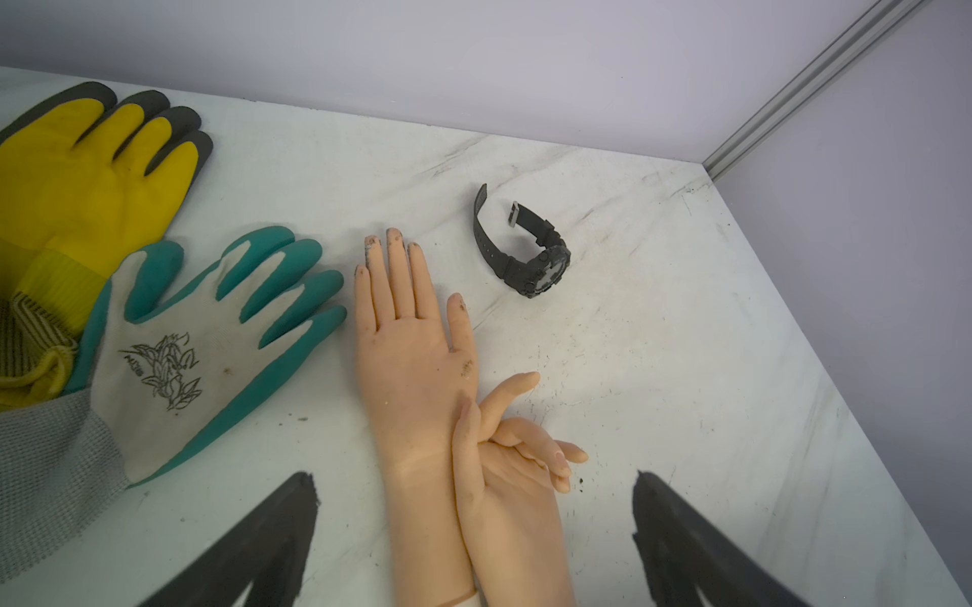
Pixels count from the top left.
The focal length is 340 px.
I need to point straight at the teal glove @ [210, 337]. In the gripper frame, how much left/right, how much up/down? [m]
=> The alignment correction needed for the teal glove @ [210, 337] in the gripper's frame is 0.167 m to the left and 0.028 m down.
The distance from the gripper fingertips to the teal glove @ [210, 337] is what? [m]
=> It measures 0.206 m.
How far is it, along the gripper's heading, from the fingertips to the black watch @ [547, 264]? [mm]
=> Estimated 217 mm.
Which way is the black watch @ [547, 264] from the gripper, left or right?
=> I'd say right.
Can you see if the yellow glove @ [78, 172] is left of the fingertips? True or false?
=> true
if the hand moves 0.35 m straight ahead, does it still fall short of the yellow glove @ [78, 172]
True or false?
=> false
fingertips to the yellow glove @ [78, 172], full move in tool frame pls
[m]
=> The gripper should go 0.264 m to the left, 0.056 m up and 0.173 m forward.
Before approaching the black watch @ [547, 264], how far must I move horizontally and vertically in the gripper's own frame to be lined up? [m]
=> The sideways and vertical offset from the gripper's axis to the black watch @ [547, 264] is 0.060 m to the right and 0.022 m down.
